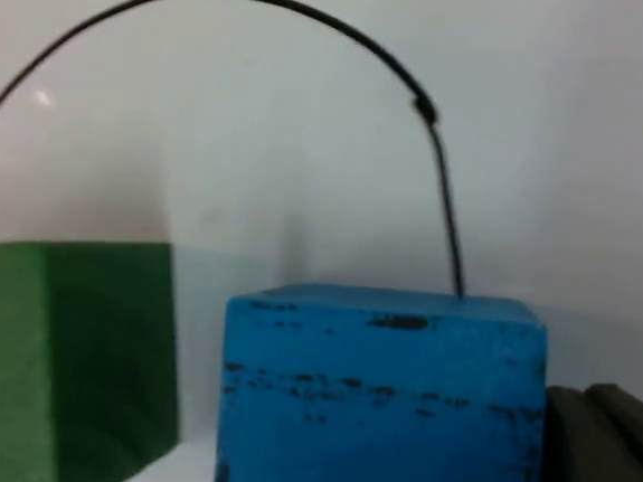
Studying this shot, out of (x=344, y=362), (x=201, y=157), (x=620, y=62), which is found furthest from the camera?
(x=201, y=157)

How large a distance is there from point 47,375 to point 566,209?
4.39 inches

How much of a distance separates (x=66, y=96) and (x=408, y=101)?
0.297ft

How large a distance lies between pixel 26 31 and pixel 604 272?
0.159 metres

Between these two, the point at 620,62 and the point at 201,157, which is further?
the point at 201,157

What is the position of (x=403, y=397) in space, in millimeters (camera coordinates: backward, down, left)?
(-103, 24, -12)

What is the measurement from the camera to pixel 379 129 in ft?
0.532

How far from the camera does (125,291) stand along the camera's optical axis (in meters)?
0.146

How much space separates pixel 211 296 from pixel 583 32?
10.6cm

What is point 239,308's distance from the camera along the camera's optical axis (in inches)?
4.39

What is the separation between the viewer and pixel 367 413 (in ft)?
0.341

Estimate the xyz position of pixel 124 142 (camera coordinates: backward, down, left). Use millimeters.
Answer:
(-178, -26, 51)

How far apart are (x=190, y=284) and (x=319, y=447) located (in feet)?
0.250

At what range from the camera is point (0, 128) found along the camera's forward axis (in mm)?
186

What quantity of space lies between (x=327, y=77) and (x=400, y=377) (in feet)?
0.288

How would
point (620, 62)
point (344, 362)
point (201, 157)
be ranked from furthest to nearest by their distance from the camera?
1. point (201, 157)
2. point (620, 62)
3. point (344, 362)

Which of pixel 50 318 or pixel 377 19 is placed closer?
pixel 50 318

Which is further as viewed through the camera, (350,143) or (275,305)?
(350,143)

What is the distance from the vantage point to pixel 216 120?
6.77 inches

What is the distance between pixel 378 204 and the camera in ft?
0.529

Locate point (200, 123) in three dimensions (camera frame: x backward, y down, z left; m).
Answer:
(-0.173, -0.030, 0.031)

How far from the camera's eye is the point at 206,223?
0.561 feet

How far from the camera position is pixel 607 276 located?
0.149m
